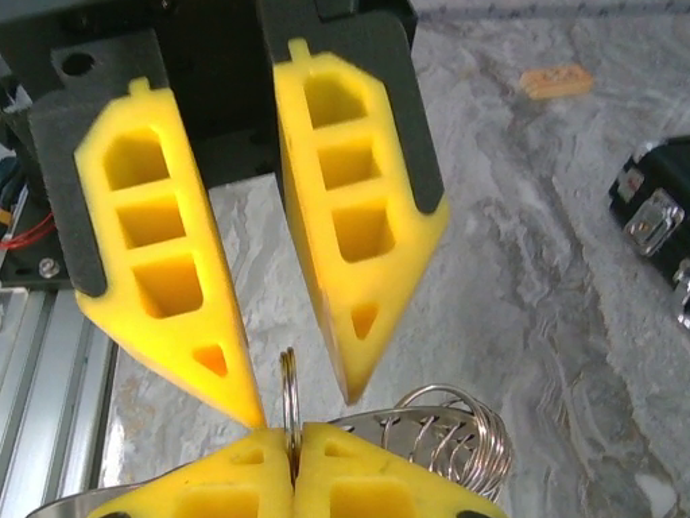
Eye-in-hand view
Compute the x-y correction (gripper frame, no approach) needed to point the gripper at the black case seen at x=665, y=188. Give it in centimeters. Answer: Right: 24.6 cm / down: 3.3 cm
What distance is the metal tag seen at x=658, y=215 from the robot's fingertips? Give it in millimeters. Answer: 351 mm
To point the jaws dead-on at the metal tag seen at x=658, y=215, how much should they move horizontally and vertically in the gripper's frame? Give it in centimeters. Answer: Right: 24.2 cm / down: 5.0 cm
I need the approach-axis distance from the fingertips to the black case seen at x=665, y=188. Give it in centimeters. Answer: 25.6 cm
